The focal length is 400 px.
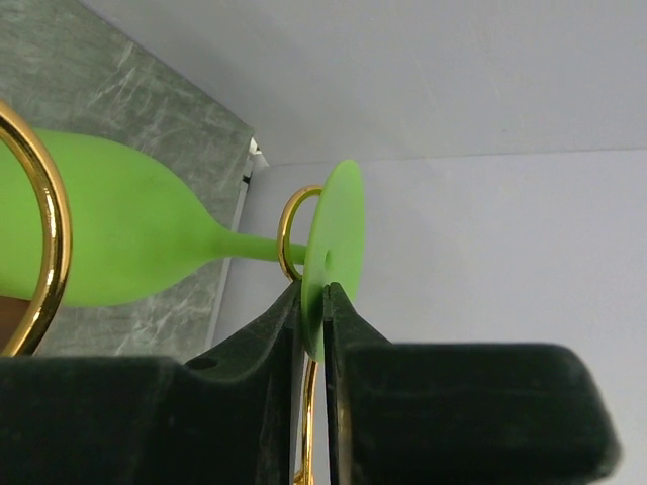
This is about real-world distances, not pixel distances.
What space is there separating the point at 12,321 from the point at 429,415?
1.080 feet

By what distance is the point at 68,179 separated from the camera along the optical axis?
0.137 meters

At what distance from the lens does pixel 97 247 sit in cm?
13.6

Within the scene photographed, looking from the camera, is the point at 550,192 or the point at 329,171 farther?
the point at 329,171

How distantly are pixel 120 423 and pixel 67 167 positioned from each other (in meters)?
0.140

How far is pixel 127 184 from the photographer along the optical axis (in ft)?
0.480

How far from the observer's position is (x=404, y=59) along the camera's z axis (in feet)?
0.983

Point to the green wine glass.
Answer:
(122,237)

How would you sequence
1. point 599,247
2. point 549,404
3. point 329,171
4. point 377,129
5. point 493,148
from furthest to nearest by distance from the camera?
1. point 329,171
2. point 377,129
3. point 493,148
4. point 599,247
5. point 549,404

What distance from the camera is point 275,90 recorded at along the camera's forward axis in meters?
0.380

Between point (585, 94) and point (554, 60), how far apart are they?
1.67 inches

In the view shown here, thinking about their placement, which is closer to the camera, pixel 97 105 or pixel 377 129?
pixel 97 105

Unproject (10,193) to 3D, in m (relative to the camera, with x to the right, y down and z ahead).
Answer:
(-0.106, -0.015, 0.130)

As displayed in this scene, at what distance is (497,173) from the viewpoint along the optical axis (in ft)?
1.224

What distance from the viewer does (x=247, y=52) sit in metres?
0.335

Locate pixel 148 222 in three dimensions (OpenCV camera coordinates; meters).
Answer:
(-0.067, -0.006, 0.145)

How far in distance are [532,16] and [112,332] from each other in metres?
0.398

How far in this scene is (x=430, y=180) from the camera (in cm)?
40.6
